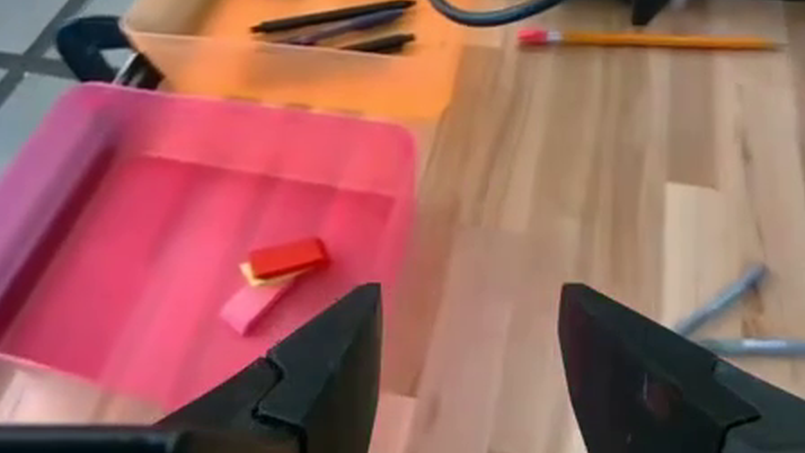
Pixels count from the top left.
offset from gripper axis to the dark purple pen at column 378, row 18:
5 centimeters to the left and 4 centimeters up
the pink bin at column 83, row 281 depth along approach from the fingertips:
25 centimeters
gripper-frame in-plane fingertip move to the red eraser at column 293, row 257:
9 centimeters to the left and 10 centimeters down
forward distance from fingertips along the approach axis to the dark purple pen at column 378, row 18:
43 centimeters
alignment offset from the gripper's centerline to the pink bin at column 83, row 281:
24 centimeters to the left and 12 centimeters down
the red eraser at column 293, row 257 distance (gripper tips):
27 centimeters
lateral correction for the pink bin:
24 centimeters to the left
